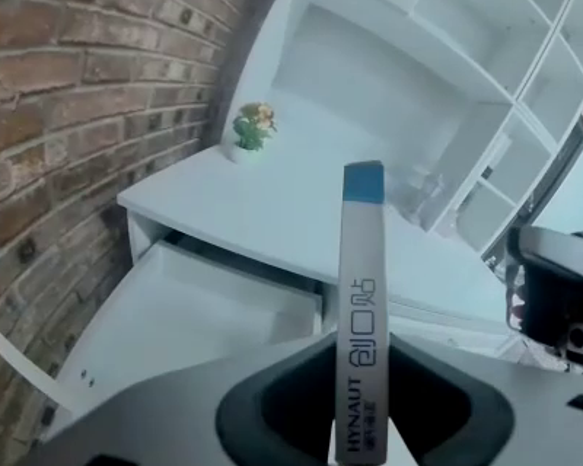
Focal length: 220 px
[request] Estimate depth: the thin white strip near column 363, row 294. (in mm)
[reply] 91
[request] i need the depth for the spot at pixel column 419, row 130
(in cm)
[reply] 73.1
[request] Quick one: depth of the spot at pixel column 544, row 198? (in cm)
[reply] 91.8
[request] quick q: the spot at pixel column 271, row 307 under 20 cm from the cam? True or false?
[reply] false
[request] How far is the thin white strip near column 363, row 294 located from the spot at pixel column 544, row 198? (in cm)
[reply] 197.5
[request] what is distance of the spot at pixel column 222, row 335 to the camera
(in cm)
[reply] 39.9
